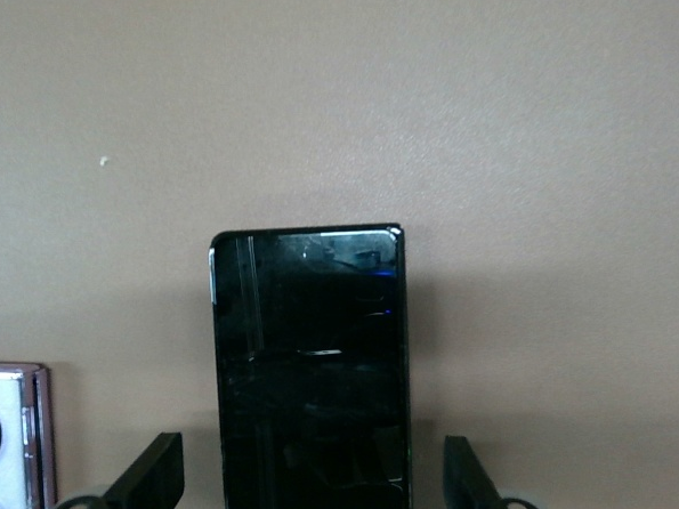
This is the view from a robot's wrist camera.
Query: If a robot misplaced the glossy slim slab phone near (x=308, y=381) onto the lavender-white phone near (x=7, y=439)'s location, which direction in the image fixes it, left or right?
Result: Right.
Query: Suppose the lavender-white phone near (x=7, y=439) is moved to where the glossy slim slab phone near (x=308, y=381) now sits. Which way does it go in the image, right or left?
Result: Right.
